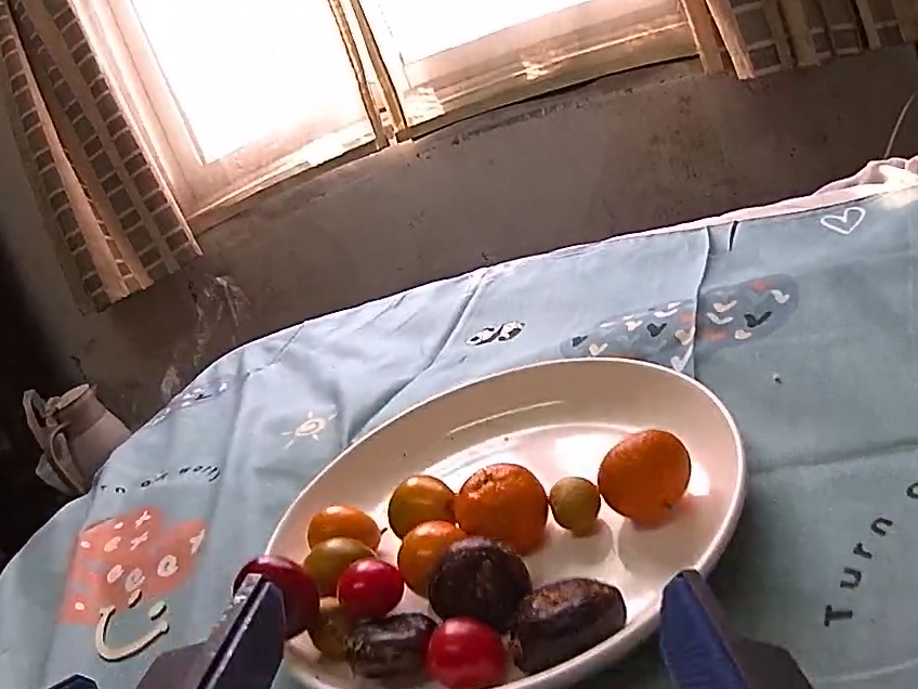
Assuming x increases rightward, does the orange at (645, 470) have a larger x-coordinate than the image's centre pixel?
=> yes
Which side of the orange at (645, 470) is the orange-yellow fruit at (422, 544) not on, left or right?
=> right
